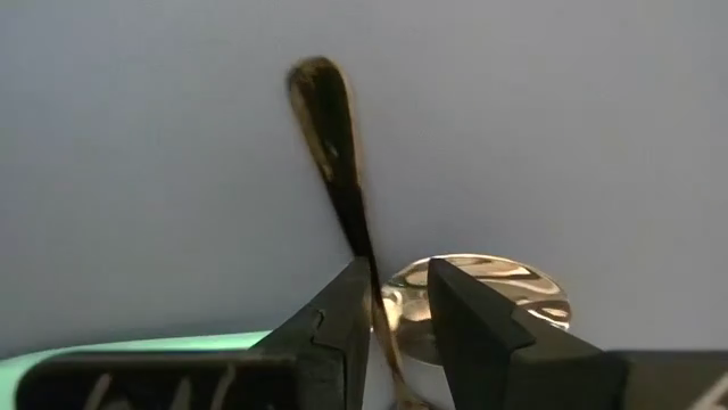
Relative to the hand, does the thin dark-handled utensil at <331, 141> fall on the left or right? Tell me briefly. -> Easy: left.
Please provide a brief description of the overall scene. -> A long, dark, glossy utensil lies on a plain greyish surface, with its lower part near the black jaws of a gripper. A shiny, reflective oval object is partly visible behind the jaws, and part of a light green object appears at the lower left.
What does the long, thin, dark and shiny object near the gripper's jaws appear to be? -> A metal utensil
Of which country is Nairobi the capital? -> Kenya
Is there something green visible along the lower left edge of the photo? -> Yes, there is.
